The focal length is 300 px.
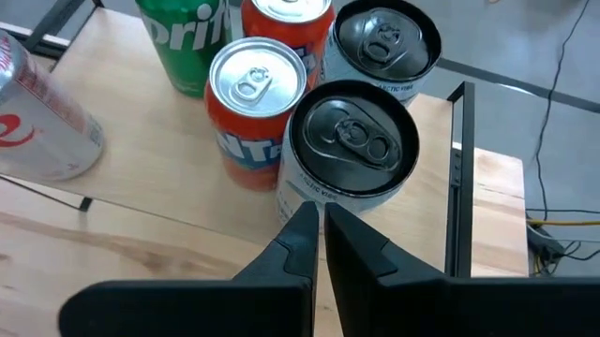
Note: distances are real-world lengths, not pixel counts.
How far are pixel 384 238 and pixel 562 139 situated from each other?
2.000 m

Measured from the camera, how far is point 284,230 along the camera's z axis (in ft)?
0.265

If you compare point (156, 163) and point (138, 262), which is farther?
point (138, 262)

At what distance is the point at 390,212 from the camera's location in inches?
10.98

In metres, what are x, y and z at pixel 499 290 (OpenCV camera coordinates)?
(0.023, 0.014, 0.035)

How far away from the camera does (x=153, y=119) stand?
0.286 m

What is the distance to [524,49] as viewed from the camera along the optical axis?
1.759 m

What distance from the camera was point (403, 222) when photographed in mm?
276

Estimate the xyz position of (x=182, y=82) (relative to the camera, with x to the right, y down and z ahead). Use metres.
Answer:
(-0.104, -0.074, 0.273)

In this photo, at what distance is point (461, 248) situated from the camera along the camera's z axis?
0.800 ft

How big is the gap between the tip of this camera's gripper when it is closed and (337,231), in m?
0.026

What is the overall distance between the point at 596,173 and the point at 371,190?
1999mm

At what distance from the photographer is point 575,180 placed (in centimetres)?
147.3

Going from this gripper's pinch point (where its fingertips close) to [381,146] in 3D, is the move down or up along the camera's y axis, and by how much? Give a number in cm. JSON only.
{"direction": "up", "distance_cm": 2.6}

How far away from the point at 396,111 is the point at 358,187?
0.039 metres

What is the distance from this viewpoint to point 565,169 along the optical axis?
1487 millimetres

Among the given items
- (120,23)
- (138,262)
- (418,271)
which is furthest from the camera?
(138,262)

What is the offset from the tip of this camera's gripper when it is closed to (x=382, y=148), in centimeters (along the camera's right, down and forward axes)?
(2.3, -2.6, 1.5)

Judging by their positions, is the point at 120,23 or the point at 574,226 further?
the point at 574,226

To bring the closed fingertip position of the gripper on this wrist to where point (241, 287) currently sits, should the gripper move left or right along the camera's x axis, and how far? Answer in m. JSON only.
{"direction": "left", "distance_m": 0.017}

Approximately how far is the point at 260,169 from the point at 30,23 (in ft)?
6.356

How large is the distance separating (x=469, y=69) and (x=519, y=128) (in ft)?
1.338

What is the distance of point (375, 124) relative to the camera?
128mm

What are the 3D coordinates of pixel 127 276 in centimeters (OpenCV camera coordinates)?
(-20.7, 13.5, 36.6)

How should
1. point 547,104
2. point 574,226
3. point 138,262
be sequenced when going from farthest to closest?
1. point 547,104
2. point 574,226
3. point 138,262

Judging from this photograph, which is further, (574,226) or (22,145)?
(574,226)

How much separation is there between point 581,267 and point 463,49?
121.0cm
